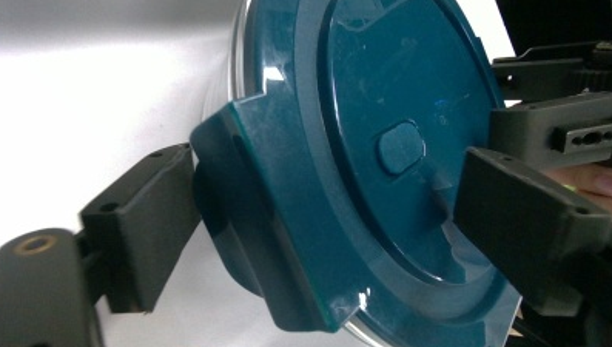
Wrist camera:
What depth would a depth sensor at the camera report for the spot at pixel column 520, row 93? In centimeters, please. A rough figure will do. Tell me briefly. Along the camera's viewing axis, the spot at pixel column 520, row 93 is 19 cm out.
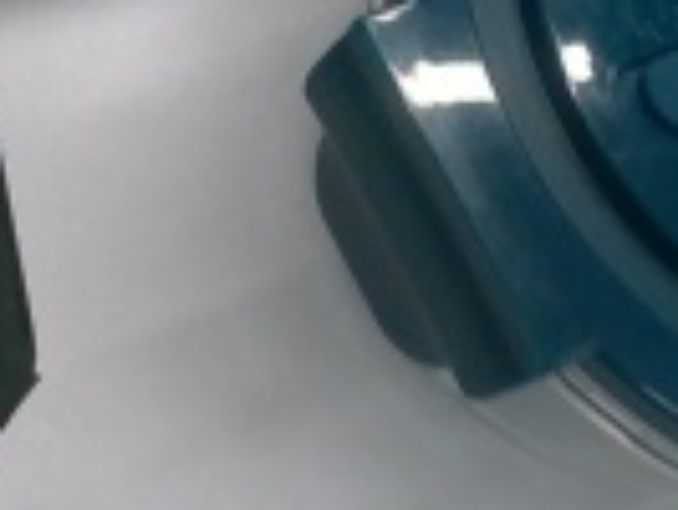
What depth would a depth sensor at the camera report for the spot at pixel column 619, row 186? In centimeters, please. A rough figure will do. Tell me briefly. Along the camera's viewing axis, the spot at pixel column 619, row 186 is 14 cm out.
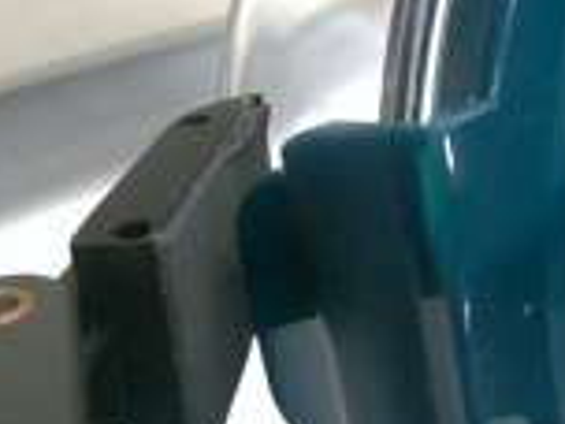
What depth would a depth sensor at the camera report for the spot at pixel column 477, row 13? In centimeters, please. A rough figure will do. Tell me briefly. Along the camera's viewing axis, the spot at pixel column 477, row 13 is 8 cm out.
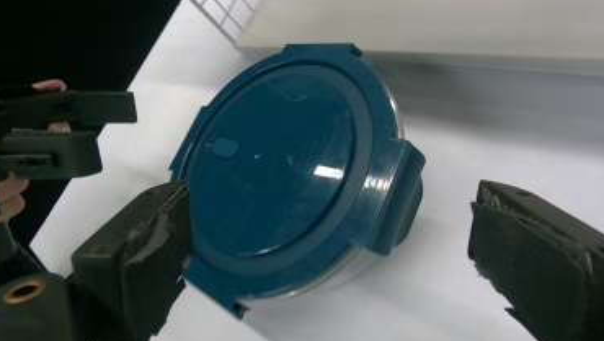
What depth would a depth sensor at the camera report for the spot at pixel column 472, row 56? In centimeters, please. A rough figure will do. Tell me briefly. Along the camera's viewing axis, the spot at pixel column 472, row 56 is 22 cm out.
